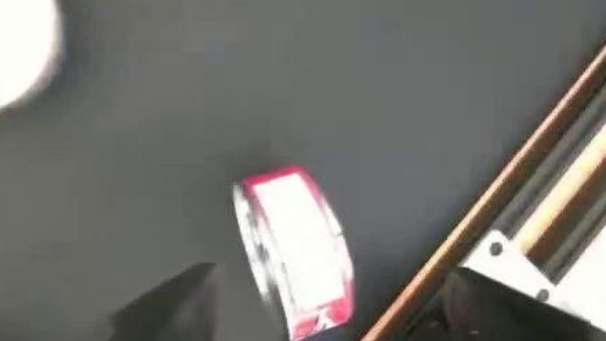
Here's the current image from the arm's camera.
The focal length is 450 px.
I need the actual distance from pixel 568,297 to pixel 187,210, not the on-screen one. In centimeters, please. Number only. 28.2
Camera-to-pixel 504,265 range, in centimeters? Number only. 29.0
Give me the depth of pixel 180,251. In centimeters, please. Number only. 25.7
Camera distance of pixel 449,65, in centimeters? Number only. 28.7
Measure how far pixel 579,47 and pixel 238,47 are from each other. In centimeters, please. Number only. 23.2
